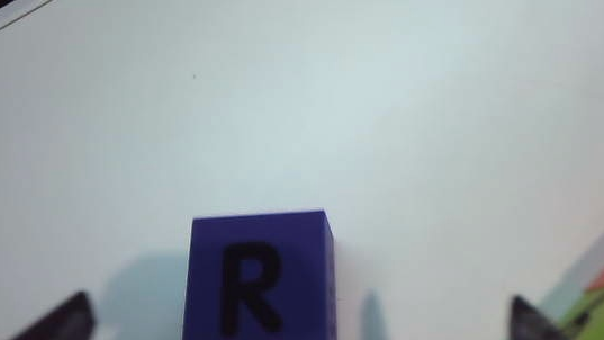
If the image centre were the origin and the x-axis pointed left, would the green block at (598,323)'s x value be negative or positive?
negative
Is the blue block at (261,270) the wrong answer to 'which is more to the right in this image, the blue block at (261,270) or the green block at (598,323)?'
yes
